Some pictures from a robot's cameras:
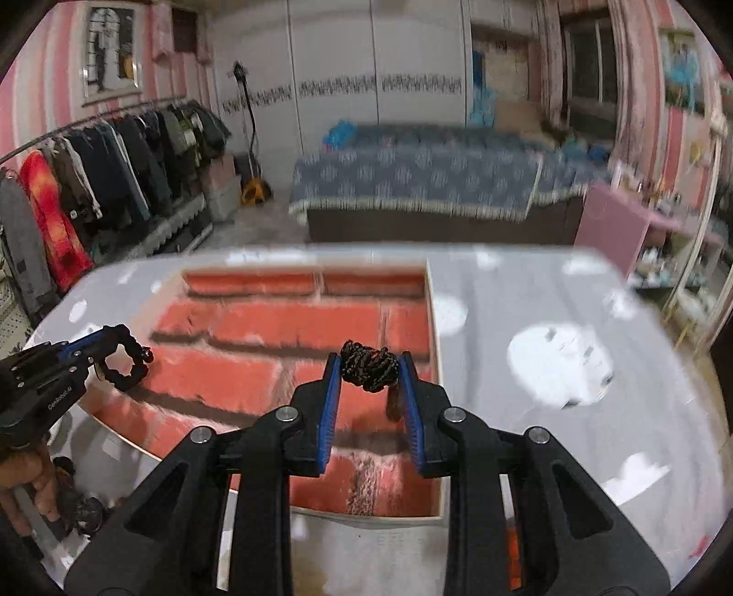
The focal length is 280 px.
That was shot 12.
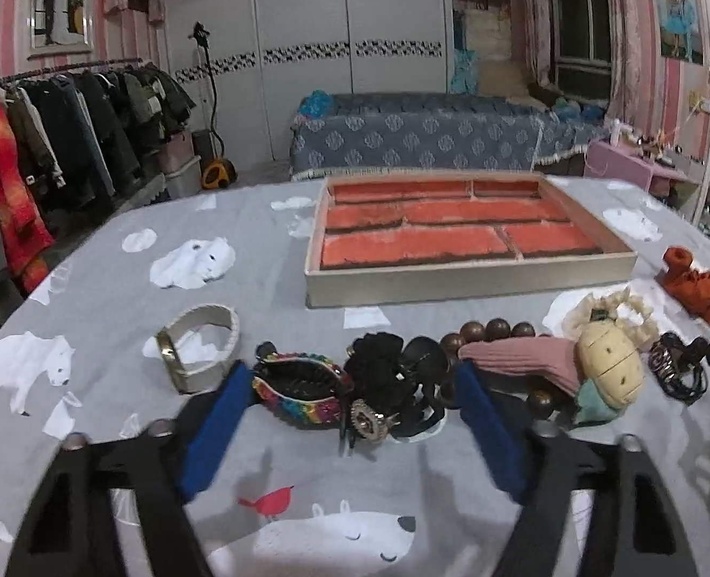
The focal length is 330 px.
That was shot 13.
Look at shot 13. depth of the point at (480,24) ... 2.56 m.
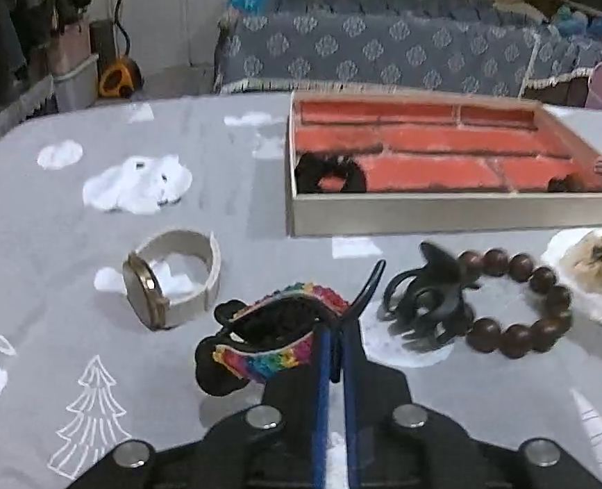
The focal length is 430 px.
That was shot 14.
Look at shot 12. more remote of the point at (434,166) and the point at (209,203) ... The point at (209,203).
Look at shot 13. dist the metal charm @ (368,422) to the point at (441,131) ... 1.55 m.
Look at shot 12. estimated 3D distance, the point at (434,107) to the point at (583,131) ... 1.71 m.
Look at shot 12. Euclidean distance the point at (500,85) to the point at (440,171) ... 2.50 m.
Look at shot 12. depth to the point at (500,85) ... 2.40 m.
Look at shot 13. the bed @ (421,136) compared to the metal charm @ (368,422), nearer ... The metal charm.
